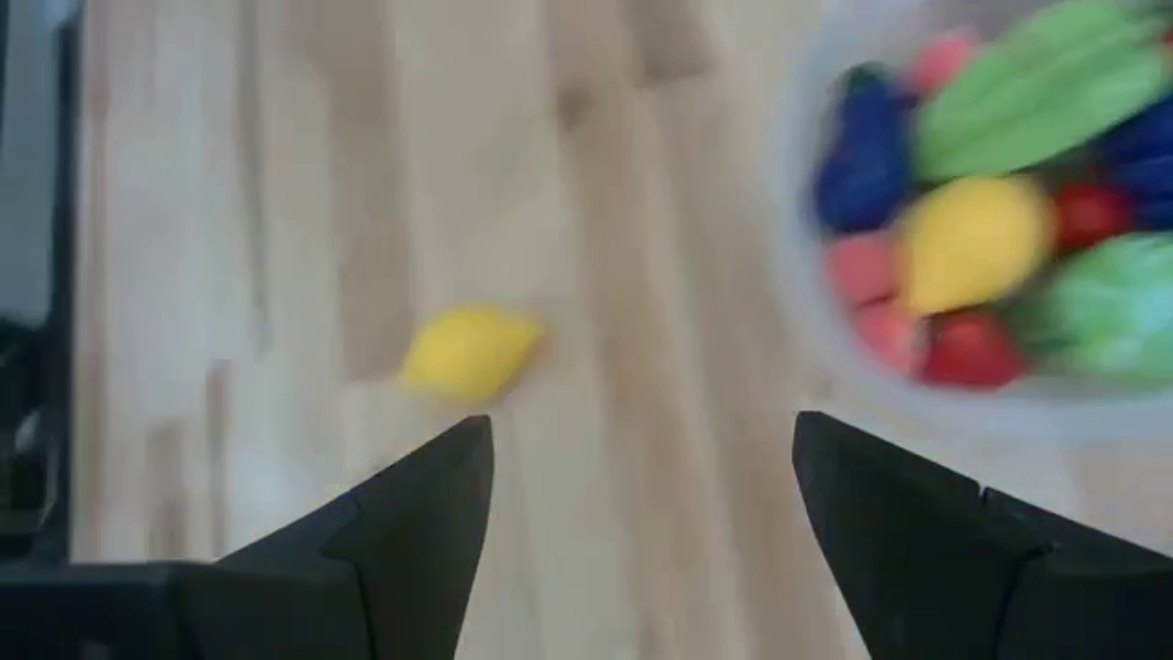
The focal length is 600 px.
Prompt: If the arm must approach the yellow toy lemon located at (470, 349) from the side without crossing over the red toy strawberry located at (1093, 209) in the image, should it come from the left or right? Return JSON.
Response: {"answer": "left"}

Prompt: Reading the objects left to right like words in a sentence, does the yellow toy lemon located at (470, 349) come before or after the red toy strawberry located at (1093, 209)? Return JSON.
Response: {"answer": "before"}

